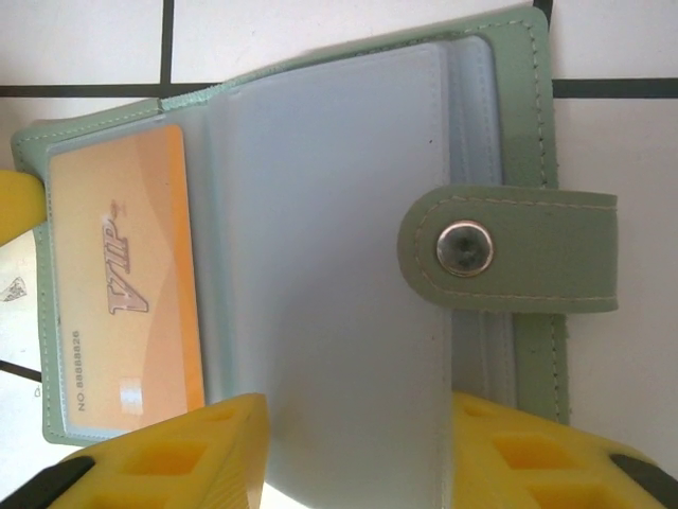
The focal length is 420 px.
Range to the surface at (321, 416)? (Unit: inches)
3.5

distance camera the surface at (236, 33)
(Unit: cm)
11.3

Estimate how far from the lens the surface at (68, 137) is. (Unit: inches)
5.3

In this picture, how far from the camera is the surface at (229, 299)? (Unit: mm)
106

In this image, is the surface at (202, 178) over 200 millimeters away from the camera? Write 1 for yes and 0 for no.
0

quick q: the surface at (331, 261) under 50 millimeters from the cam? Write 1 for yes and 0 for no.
0

